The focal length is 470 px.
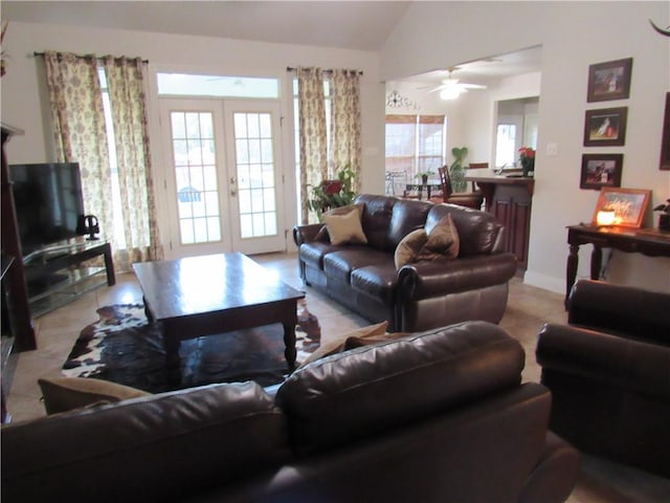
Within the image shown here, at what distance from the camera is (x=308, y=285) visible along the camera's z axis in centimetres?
483

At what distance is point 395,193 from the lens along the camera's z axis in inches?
411

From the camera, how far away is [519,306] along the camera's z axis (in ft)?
13.5

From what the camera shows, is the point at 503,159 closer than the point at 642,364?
No

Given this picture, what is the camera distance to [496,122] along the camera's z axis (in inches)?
397

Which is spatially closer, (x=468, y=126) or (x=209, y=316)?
(x=209, y=316)

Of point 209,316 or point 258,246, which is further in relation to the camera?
point 258,246

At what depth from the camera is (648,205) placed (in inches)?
146

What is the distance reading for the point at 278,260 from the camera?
6.14 m

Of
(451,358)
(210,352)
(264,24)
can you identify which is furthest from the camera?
(264,24)

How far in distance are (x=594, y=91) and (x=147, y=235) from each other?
491 centimetres

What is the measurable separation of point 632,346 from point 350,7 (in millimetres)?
5275

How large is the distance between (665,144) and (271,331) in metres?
3.29

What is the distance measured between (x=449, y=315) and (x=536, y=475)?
6.82 ft

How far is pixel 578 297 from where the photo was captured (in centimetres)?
239

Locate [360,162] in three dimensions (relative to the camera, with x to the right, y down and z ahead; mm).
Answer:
(374, -1290, 6852)

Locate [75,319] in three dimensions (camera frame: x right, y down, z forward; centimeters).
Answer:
(-221, 57, 400)

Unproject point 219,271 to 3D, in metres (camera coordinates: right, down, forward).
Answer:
(-0.89, 0.16, 3.60)

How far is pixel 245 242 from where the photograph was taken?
6387 millimetres

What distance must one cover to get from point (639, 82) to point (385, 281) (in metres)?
2.55

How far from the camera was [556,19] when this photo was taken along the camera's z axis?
4.17m

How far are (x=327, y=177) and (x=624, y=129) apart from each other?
12.3 feet

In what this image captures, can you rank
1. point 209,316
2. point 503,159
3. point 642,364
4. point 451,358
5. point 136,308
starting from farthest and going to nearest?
point 503,159, point 136,308, point 209,316, point 642,364, point 451,358
